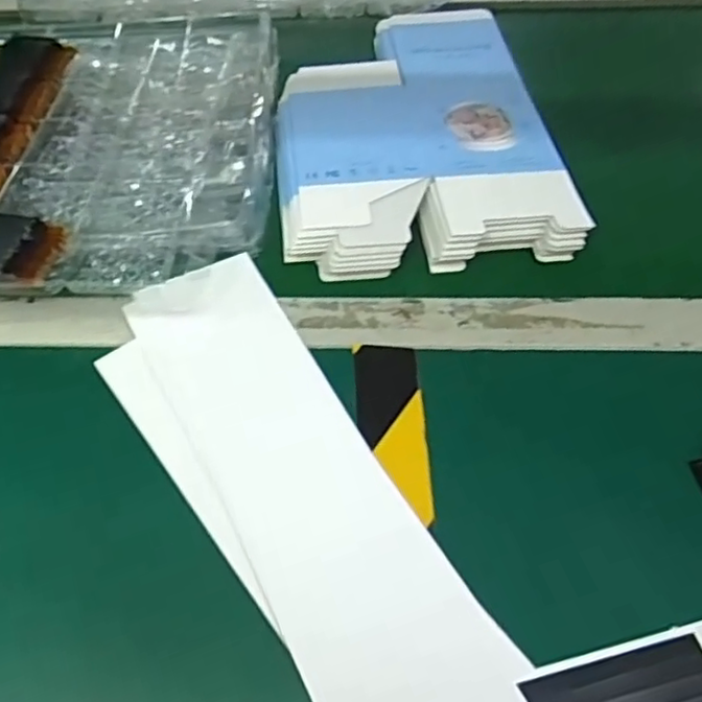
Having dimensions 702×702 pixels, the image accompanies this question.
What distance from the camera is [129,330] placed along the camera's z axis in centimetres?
44.0

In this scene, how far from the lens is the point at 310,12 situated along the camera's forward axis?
67.6 cm

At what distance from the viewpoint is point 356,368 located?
0.435m

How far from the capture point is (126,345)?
1.423 ft

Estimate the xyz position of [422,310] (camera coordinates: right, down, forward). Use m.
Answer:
(0.047, -0.028, 0.459)

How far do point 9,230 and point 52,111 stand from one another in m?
0.165

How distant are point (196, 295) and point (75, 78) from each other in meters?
0.274

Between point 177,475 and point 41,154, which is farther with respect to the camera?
point 41,154

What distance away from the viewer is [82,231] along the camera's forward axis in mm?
467

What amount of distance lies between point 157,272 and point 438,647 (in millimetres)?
268

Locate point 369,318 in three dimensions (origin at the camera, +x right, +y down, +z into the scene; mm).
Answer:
(11, -22, 452)

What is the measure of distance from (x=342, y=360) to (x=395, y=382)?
3.6 cm

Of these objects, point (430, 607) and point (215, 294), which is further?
point (215, 294)

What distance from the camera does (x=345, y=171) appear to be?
512 mm

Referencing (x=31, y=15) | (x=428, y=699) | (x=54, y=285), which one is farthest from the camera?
(x=31, y=15)

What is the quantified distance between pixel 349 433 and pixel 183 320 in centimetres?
13.5

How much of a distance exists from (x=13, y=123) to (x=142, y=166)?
112 millimetres

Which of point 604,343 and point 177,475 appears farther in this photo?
point 604,343

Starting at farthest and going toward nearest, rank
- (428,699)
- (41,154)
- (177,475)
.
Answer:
(41,154) → (177,475) → (428,699)

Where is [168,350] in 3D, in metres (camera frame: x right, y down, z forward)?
(-0.117, -0.001, 0.432)

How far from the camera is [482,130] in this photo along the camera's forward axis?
54.8 centimetres

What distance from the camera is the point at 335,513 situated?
37.6 centimetres

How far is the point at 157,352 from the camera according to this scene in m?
0.431
